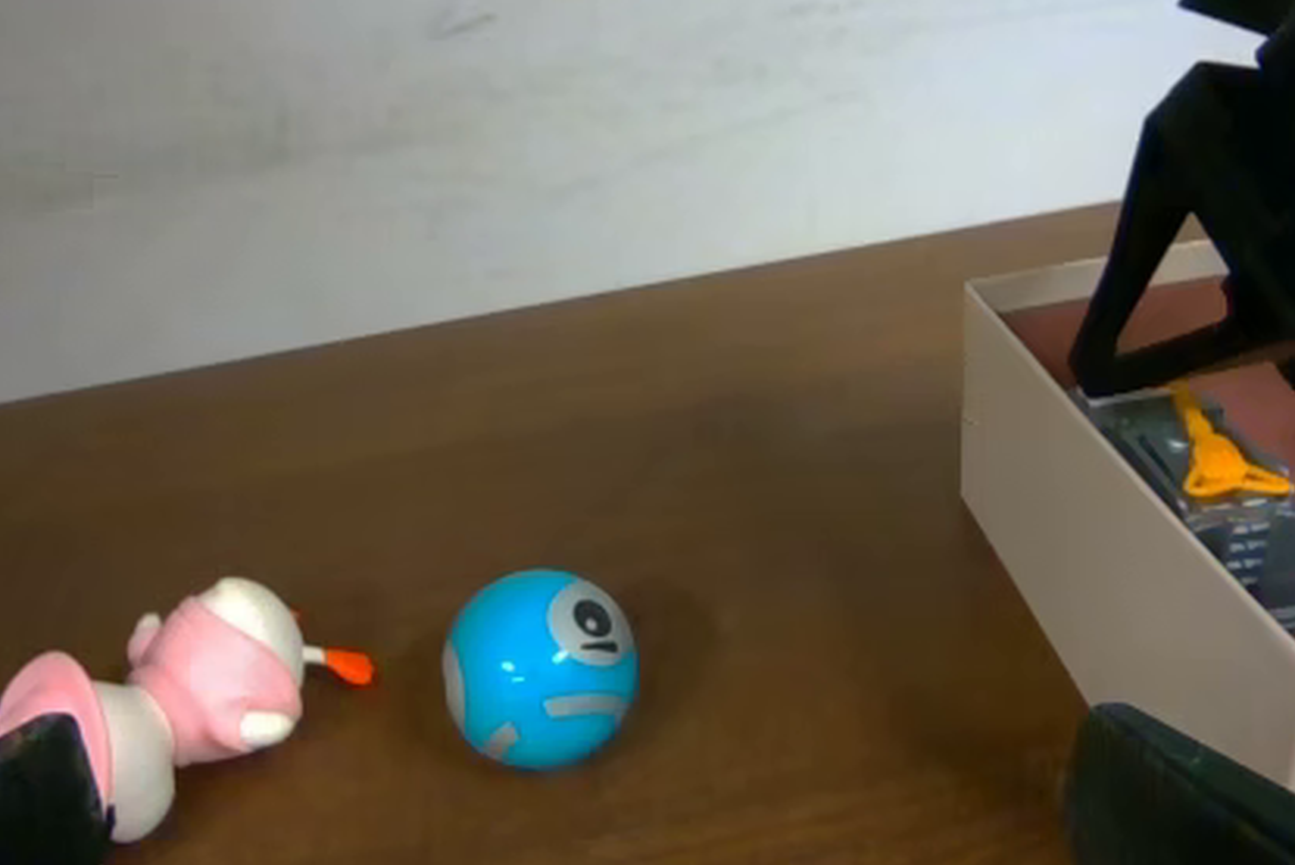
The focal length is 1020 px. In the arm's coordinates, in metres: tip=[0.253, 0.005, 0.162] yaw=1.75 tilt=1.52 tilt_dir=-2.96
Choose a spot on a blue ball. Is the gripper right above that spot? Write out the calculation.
Blue ball: pixel (541, 669)
Going straight down, the gripper lands: below the image
Gap right in the image ≈ -0.034 m
Gap up in the image ≈ 0.147 m
Image right, in the arm's axes = (cos(yaw), sin(yaw)) = (cos(1.75), sin(1.75)) = (-0.178, 0.984)
Image up, in the arm's axes = (-sin(yaw), cos(yaw)) = (-0.984, -0.178)
Move = gap right × image right + gap up × image up = -0.034 × (-0.178, 0.984) + 0.147 × (-0.984, -0.178) = (-0.139, -0.060) m
New position = tip + move = (0.253, 0.005) + (-0.139, -0.060) = (0.114, -0.055) m
Distance to move = √((-0.139)² + (-0.060)²) = 0.151 m
Lined up (within 0.02 m)? 0.151 ≥ 0.02, so no
